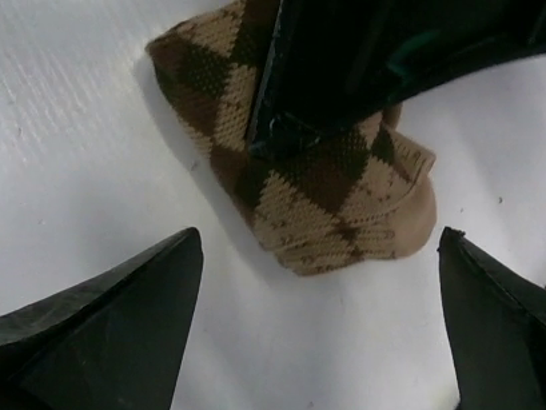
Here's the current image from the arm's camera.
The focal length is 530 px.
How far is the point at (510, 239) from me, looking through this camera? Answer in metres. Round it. approx. 0.24m
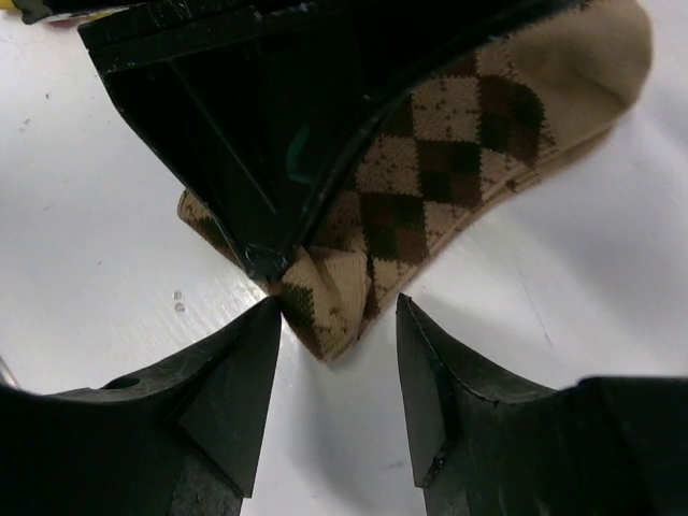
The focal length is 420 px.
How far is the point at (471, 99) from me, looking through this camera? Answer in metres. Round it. approx. 0.16m
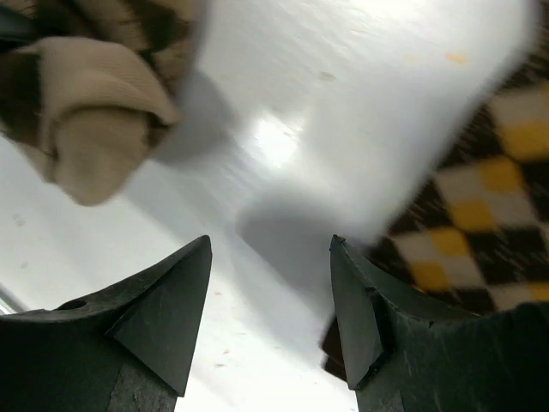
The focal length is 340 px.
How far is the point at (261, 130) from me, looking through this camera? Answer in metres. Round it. approx. 0.14m
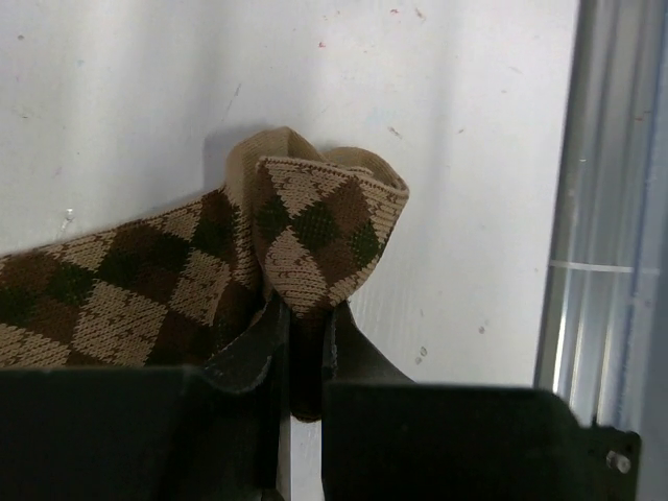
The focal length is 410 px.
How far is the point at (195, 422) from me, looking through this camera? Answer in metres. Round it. approx. 0.03m
